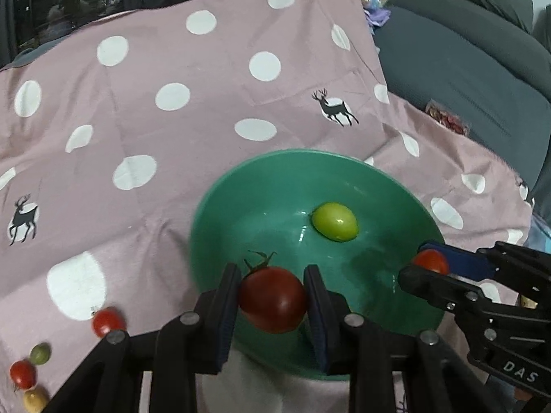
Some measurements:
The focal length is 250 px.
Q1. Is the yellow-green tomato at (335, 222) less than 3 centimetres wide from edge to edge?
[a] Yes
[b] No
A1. b

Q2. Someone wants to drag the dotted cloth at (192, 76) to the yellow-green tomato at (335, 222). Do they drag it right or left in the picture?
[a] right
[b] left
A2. a

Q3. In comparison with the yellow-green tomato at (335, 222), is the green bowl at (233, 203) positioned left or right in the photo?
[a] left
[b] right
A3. a

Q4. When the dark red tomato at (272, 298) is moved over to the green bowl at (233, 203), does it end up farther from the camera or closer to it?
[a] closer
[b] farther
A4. b

